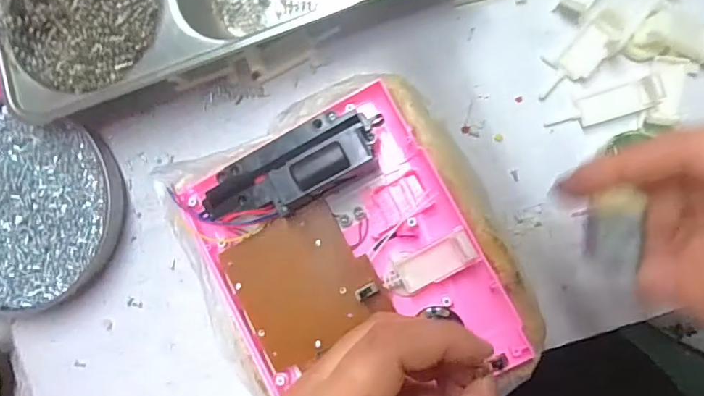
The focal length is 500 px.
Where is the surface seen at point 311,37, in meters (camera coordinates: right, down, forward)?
(-0.026, -0.101, 0.314)

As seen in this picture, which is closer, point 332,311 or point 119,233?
point 332,311

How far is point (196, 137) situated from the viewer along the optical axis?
0.324 metres

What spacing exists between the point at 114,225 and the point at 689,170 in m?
0.309

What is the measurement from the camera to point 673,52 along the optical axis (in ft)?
0.940

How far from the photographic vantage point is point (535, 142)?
29.8 centimetres

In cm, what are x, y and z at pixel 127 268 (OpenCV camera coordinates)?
(-14.8, 4.7, 32.4)

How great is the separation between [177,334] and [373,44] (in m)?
0.222

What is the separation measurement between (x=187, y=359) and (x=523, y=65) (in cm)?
27.6

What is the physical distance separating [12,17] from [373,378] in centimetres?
29.6

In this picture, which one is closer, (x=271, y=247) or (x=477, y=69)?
(x=271, y=247)

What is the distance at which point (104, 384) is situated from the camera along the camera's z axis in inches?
12.58

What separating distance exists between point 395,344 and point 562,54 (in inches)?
8.28

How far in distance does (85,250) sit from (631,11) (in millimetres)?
357

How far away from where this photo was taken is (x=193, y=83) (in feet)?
1.047

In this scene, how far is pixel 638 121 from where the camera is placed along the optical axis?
286mm

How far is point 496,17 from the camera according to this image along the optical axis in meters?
0.304

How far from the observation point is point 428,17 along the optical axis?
1.005ft

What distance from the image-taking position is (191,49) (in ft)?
0.919

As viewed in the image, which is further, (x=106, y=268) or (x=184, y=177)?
(x=106, y=268)

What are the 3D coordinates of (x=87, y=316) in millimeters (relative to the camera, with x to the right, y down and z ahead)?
(-174, 78, 321)
